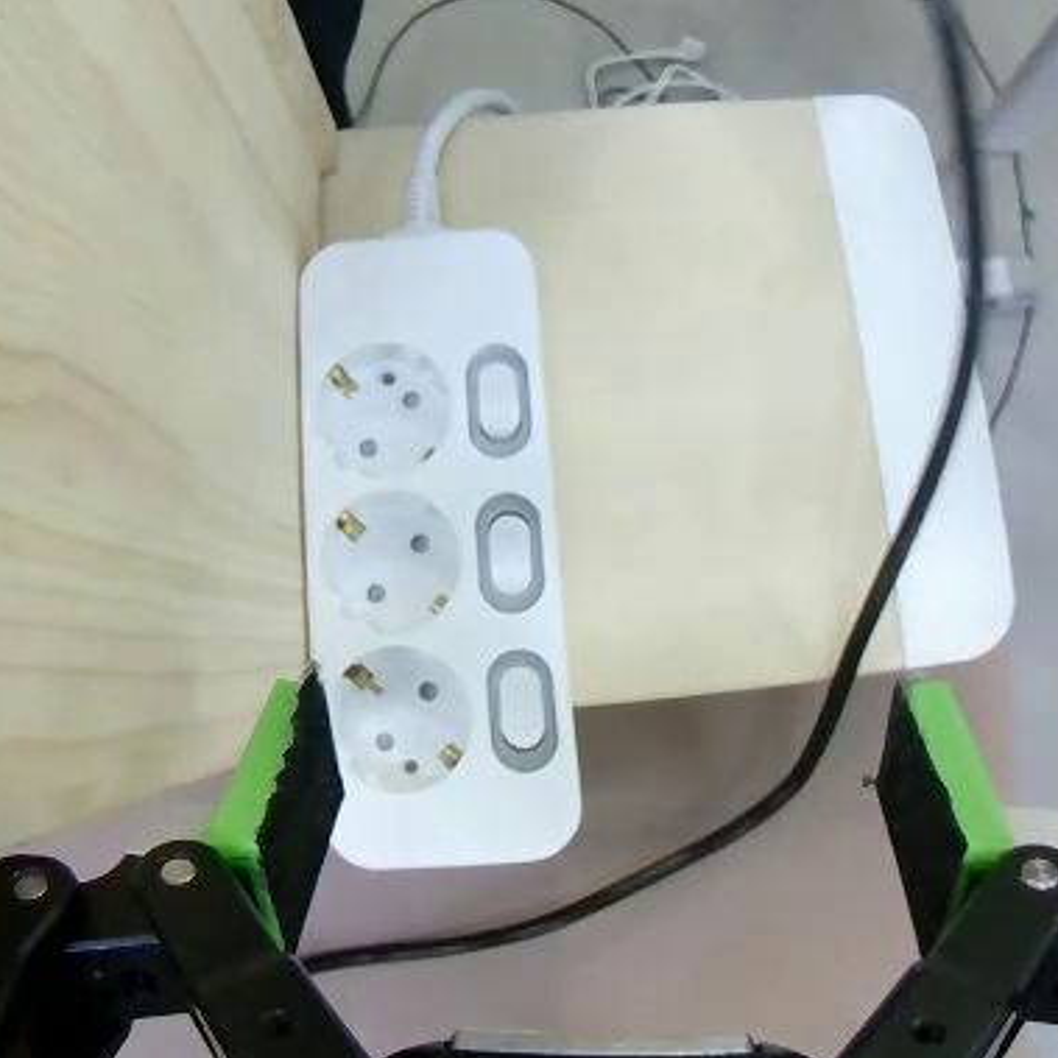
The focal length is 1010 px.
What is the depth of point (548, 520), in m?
0.270
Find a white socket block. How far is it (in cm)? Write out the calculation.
Position in the image: (434, 545)
Edge pixels: (404, 236), (458, 862)
Apparent span = √((458 − 404)² + (862 − 236)²) = 628 px
Physical span ≈ 17.5 cm
Distance from the camera = focal length × physical span / apparent span = 1010 × 17.5 / 628 = 28.1 cm
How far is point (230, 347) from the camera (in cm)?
21.5
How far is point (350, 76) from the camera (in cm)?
140.5
